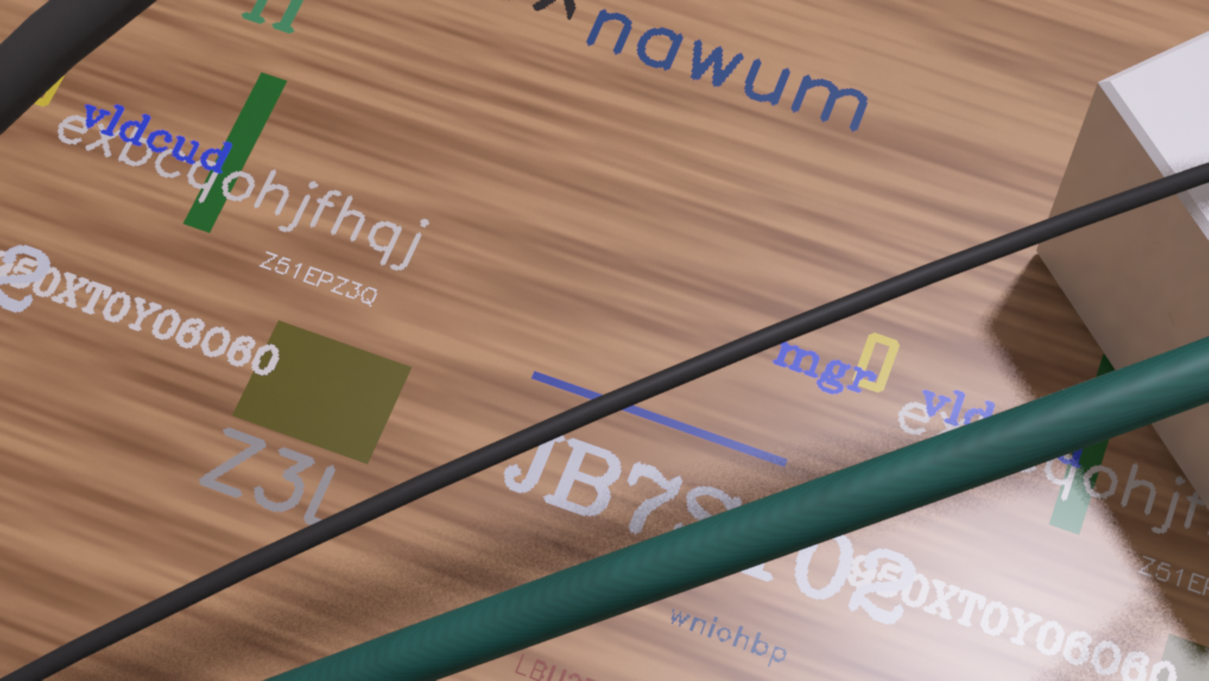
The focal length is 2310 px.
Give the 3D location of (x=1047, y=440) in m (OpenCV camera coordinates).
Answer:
(0.073, 0.016, 0.382)

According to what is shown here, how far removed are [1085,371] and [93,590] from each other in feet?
0.941

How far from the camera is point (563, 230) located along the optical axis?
685 mm

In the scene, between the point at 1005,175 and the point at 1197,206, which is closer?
the point at 1197,206

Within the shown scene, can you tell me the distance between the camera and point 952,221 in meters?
0.686

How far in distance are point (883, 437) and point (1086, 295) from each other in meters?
0.071

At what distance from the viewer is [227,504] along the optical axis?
2.128ft

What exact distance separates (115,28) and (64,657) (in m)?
0.117

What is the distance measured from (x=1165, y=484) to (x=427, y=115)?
0.243 metres

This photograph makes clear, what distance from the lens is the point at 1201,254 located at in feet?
1.910

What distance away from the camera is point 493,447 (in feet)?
1.307

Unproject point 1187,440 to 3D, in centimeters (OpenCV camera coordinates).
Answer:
(16.1, 2.8, 63.8)

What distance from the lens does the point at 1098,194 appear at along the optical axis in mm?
624

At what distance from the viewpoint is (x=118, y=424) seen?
0.659 m

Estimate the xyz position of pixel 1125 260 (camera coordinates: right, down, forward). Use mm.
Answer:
(141, -22, 626)

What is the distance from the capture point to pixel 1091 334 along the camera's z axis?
0.671 metres

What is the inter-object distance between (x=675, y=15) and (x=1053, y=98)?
0.389ft

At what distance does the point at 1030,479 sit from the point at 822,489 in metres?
0.281

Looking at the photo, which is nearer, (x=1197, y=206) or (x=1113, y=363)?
(x=1197, y=206)

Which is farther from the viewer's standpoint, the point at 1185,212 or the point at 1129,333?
the point at 1129,333

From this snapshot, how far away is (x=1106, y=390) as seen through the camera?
15.12 inches

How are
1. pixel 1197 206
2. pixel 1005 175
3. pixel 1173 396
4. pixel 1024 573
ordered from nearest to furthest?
pixel 1173 396 → pixel 1197 206 → pixel 1024 573 → pixel 1005 175

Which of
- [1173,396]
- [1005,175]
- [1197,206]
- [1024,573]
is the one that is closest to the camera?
[1173,396]
